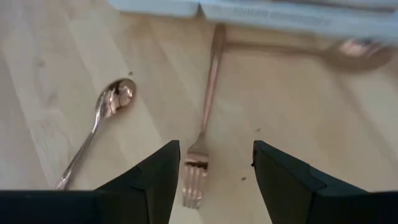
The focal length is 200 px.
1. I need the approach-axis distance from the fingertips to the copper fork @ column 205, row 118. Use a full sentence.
Measured along the approach axis, the fingertips are short of the copper fork @ column 205, row 118 by 0.105m.
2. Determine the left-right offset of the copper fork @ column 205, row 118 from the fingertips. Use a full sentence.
Laterally, the copper fork @ column 205, row 118 lies away from the gripper tips by 0.005m left.
